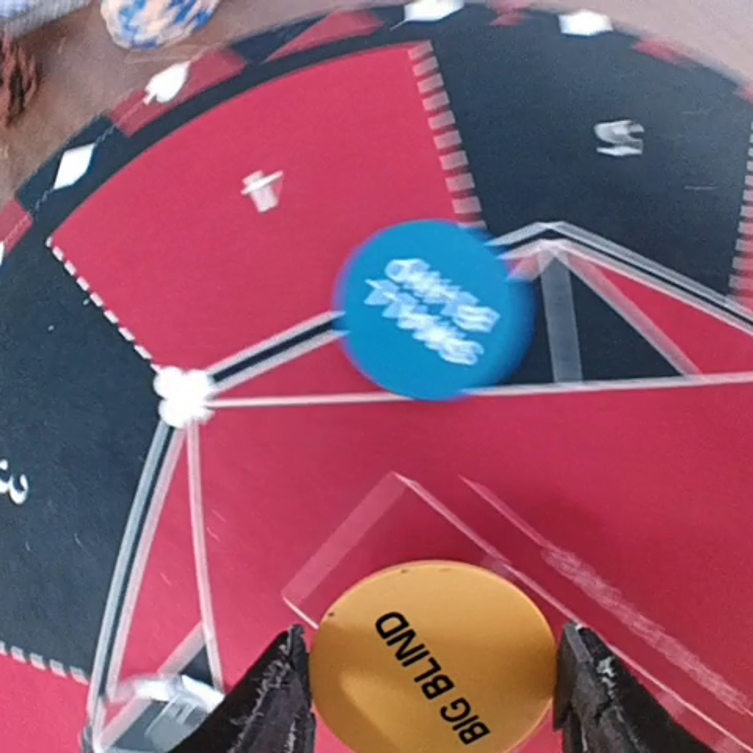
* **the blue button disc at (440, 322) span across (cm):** 5.2
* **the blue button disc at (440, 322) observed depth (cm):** 13.8
